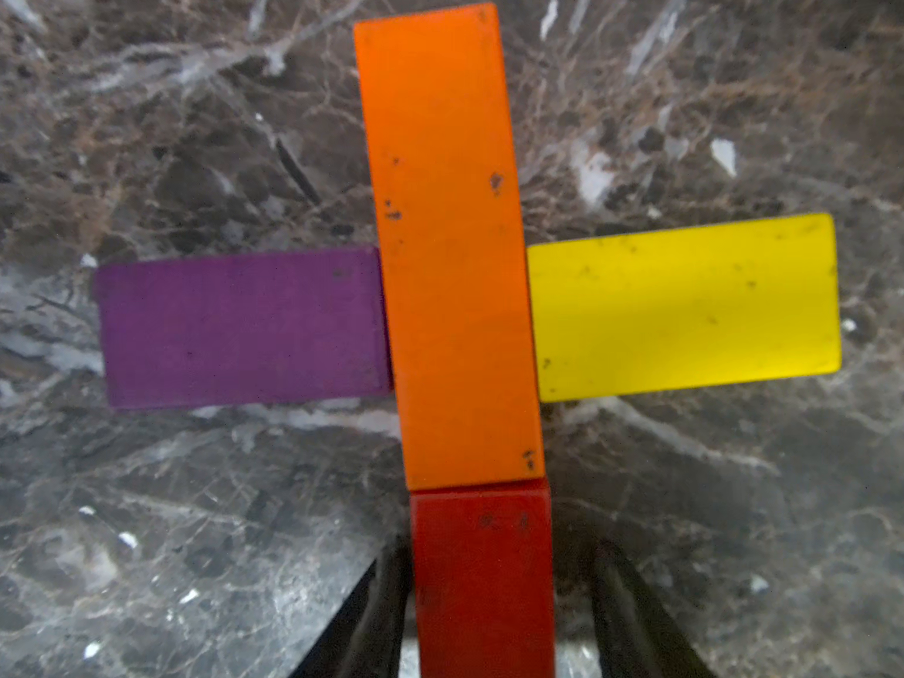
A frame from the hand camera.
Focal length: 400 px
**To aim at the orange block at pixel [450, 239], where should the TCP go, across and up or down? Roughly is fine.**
8 mm to the left, 69 mm up

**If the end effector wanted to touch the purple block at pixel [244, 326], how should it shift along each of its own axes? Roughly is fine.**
50 mm to the left, 53 mm up, 10 mm forward

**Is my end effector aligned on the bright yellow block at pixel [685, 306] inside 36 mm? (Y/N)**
N

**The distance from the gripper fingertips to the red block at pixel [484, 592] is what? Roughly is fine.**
14 mm

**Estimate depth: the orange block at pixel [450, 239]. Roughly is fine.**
78 mm

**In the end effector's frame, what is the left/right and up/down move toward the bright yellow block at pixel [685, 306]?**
38 mm to the right, 58 mm up

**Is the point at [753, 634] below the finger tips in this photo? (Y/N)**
Y

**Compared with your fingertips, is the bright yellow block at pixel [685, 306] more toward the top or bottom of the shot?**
top

